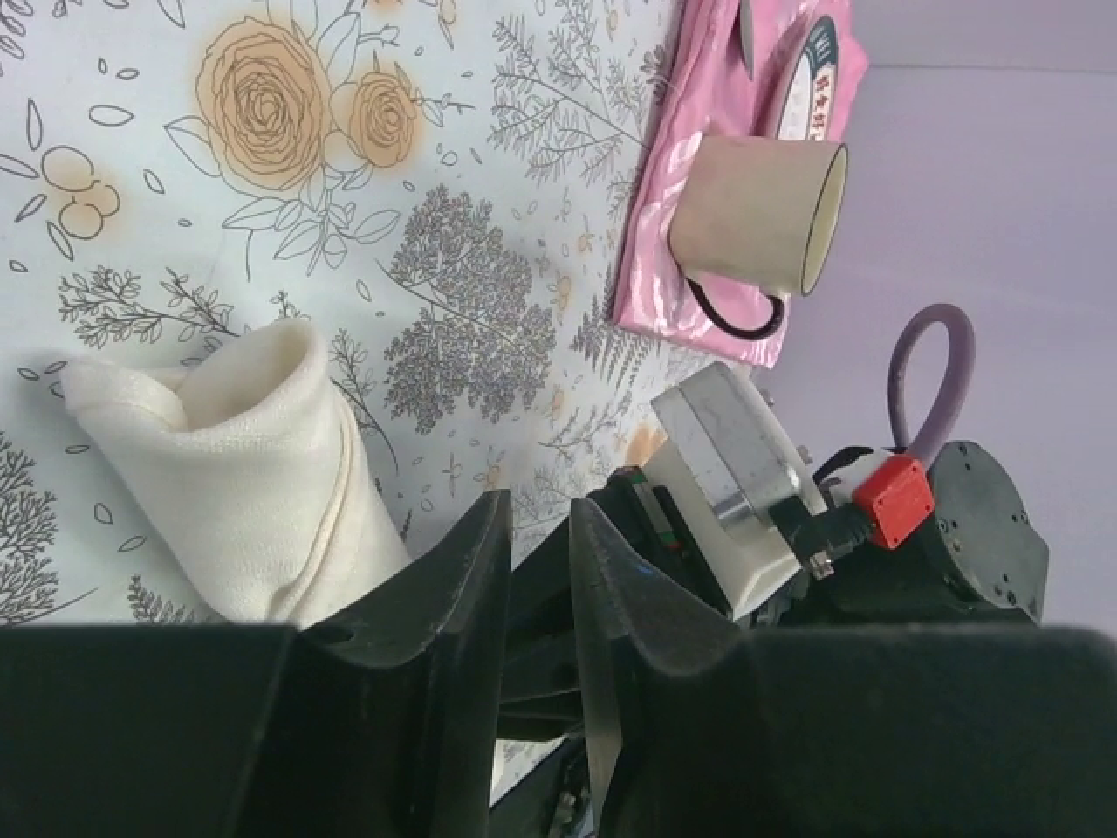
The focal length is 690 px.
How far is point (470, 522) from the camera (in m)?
0.121
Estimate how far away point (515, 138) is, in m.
0.261
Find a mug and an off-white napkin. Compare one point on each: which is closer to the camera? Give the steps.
Mug: pixel (754, 222), depth ≈ 38.8 cm
Off-white napkin: pixel (238, 453), depth ≈ 14.5 cm
Comparison: 14.5 < 38.8
Closer: off-white napkin
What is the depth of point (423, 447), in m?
0.266
